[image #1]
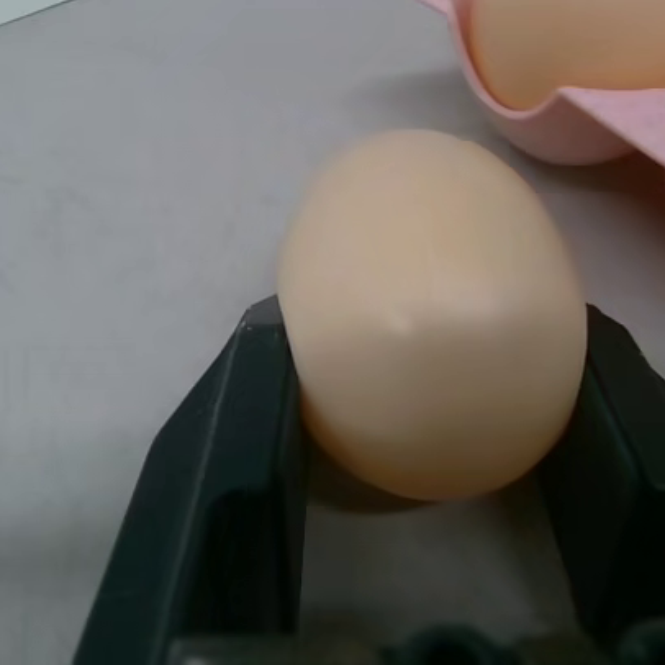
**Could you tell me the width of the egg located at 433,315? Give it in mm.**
35

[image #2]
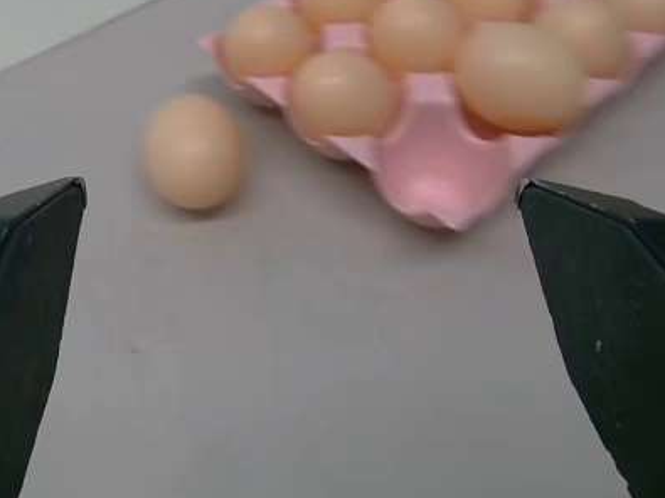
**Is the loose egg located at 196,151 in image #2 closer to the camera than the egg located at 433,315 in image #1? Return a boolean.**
false

